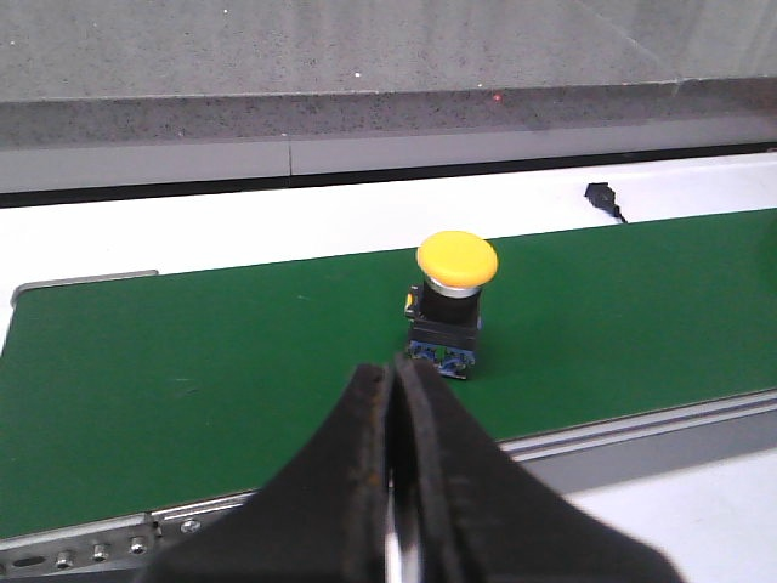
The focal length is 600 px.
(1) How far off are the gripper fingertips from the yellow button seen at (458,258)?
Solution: 17.9 cm
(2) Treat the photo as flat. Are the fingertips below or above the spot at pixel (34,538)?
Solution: above
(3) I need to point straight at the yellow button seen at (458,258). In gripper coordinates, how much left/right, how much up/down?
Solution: 3.6 cm to the right, 2.5 cm down
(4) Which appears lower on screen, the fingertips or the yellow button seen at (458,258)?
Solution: the fingertips
